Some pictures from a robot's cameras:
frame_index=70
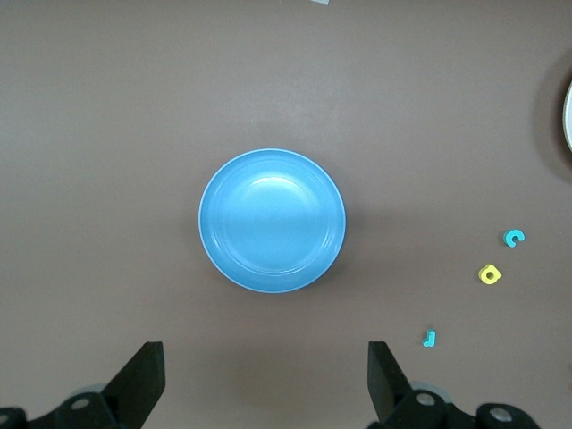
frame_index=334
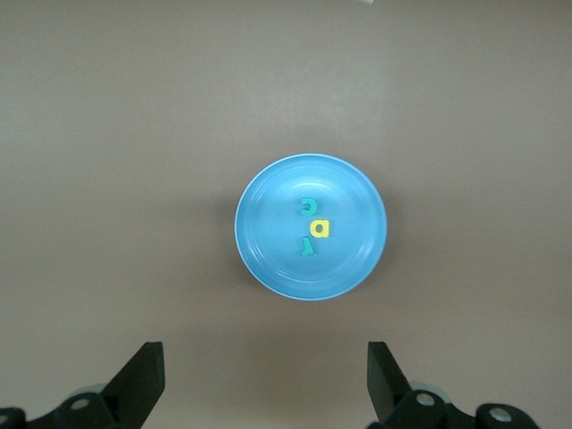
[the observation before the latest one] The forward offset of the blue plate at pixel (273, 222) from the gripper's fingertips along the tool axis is 323 millimetres.
